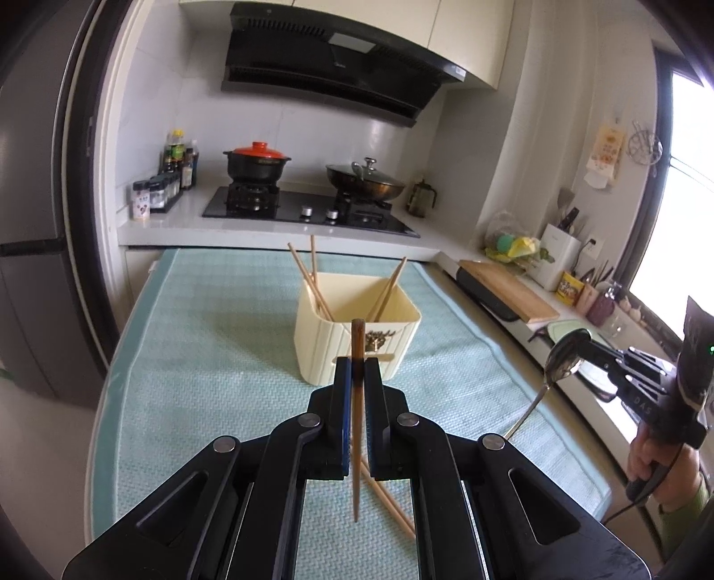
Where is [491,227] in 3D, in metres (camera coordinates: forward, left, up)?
(1.011, -0.560, 0.277)

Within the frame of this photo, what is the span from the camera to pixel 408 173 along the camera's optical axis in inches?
52.67

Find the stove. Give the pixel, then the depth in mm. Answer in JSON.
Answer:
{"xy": [308, 210], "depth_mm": 846}

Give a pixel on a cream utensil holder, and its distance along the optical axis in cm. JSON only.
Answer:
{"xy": [325, 350], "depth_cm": 35.8}

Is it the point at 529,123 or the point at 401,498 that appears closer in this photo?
the point at 401,498

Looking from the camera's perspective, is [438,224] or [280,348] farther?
[438,224]

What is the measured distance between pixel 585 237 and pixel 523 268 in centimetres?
33.0

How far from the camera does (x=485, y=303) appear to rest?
2.372ft

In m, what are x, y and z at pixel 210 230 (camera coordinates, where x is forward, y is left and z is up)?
(0.637, 0.376, 0.169)

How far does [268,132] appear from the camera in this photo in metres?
1.02

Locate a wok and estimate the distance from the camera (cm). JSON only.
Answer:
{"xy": [365, 181], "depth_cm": 88.8}

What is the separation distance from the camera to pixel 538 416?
423 millimetres

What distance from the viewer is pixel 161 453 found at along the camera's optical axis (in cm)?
22.9

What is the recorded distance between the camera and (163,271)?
52.8 centimetres

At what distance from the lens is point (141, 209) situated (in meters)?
0.57

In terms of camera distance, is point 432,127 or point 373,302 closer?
point 373,302

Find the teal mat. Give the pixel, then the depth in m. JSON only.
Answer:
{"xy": [201, 357], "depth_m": 0.376}

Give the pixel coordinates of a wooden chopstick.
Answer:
(356, 420)

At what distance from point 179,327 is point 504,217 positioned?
1.18m

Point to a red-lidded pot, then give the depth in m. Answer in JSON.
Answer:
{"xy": [257, 163], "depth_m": 0.789}

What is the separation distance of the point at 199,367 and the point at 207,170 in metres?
1.01

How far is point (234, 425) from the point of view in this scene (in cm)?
30.3

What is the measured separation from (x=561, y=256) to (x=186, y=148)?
154.9cm
